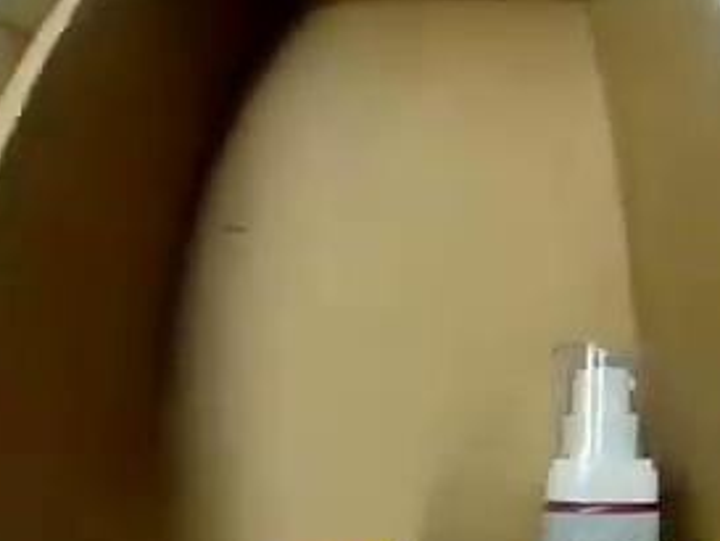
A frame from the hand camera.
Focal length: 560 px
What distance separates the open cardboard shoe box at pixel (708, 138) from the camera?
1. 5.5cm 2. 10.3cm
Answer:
2
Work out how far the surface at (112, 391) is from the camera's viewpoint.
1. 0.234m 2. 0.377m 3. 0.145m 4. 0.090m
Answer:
3
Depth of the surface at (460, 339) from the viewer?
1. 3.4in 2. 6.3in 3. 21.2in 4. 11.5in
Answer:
2
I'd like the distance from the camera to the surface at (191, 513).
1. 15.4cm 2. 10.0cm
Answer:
1
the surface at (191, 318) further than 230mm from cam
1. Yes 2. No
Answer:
2
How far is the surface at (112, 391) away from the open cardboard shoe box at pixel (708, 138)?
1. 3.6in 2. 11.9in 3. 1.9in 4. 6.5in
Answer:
4
